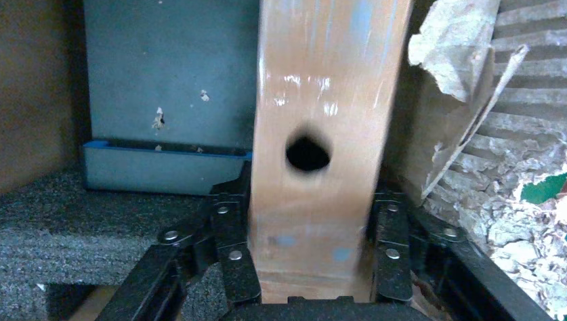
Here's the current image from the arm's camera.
So how far away from us is the spot at pixel (159, 67) in this picture?
=> around 10.7 inches
Looking at this photo, what's the depth of the spot at pixel (242, 134)?
=> around 11.6 inches
What's the depth of the spot at pixel (238, 130) in this frame?
=> around 11.5 inches
